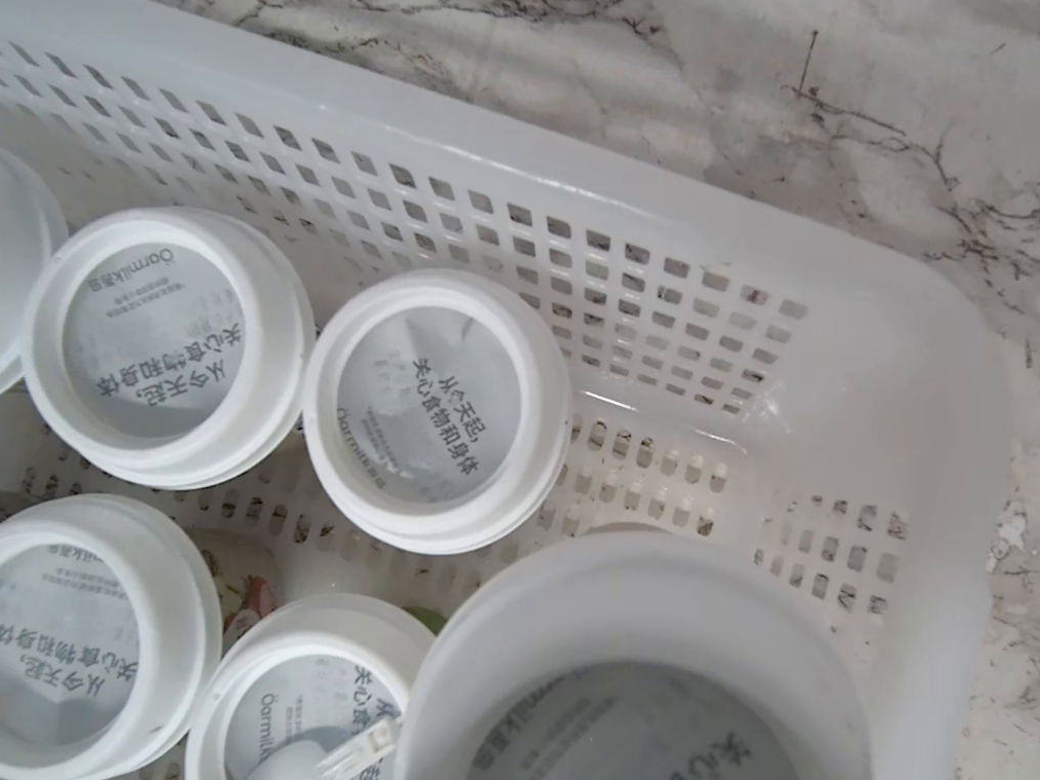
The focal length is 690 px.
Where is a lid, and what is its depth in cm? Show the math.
Position in the image: (439, 392)
Endpoints: (306, 403), (567, 420)
Apparent size = √((567 - 306)² + (420 - 403)²) = 262 px
Real size ≈ 6.6 cm
Depth = focal length × real size / apparent size = 690 × 6.6 / 262 = 17.4 cm
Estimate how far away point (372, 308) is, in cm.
17.7
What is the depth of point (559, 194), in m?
0.161
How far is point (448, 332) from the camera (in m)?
0.178
